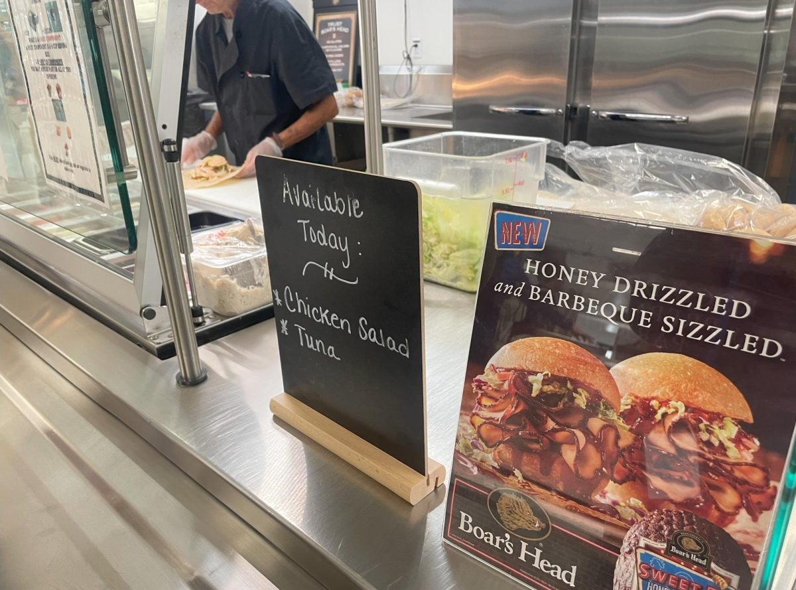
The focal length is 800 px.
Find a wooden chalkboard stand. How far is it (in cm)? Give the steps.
Pixel: (358, 450)
Endpoints: (270, 401), (433, 490)
Apparent span = sqrt((433 - 270)^2 + (490 - 401)^2) = 186 px
Real span ≈ 15.9 cm
Depth = focal length * real span / apparent span = 800 * 15.9 / 186 = 68.4 cm
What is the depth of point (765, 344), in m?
0.49
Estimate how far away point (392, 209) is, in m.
0.60
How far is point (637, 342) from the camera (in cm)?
52.2
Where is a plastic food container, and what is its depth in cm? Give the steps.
Pixel: (465, 194)
Endpoints: (426, 278), (492, 135)
Apparent span = sqrt((492 - 426)^2 + (278 - 135)^2) = 157 px
Real span ≈ 19.5 cm
Depth = focal length * real span / apparent span = 800 * 19.5 / 157 = 99.4 cm
